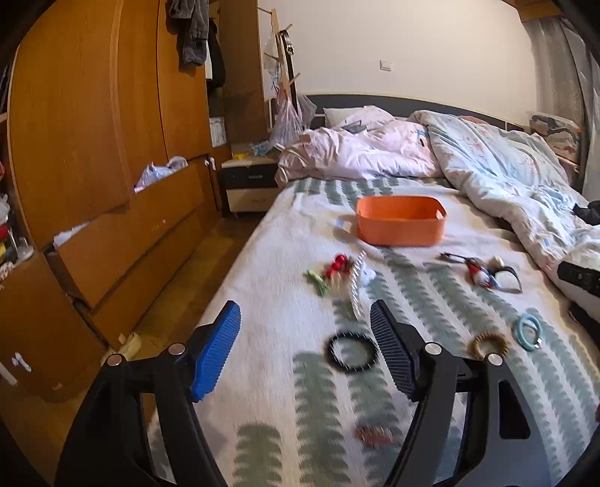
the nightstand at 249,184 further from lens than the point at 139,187 Yep.
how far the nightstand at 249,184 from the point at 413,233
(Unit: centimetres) About 128.1cm.
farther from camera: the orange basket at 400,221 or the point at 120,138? The point at 120,138.
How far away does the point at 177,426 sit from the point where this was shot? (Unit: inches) About 1.6in.
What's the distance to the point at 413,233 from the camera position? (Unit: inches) About 16.9in.
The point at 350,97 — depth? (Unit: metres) About 1.382m.
